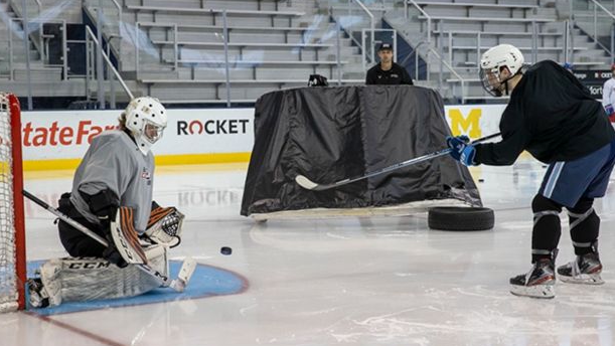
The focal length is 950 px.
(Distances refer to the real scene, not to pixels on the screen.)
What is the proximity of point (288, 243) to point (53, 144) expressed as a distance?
6.35m

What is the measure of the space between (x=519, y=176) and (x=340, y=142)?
4.32 meters

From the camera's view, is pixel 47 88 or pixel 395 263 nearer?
pixel 395 263

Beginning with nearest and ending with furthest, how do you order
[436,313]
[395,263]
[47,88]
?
1. [436,313]
2. [395,263]
3. [47,88]

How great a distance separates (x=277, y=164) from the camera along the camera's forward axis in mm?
6466

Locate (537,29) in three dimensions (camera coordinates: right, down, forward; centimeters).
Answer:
(400, -249, 1646)

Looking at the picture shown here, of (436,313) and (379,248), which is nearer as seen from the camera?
(436,313)

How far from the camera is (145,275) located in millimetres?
4002

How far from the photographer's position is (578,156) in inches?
158

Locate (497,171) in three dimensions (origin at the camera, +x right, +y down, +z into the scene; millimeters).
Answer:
(2184, -17, 10904)

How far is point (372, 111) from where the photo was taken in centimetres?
647

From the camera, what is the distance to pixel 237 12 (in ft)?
47.8

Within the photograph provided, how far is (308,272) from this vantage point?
184 inches

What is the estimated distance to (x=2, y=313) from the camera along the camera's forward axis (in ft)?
12.2

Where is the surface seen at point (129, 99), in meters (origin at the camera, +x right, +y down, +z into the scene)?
(-2.22, -0.92, 11.83)

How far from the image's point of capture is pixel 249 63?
13.2m

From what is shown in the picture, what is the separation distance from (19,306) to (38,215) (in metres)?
3.38

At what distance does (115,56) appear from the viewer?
11860mm

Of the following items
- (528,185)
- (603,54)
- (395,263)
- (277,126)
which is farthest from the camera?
(603,54)

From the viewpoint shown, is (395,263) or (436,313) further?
(395,263)

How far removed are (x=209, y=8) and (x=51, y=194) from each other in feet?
23.3

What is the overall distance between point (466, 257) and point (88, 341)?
2369 mm

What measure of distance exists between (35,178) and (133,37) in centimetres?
273
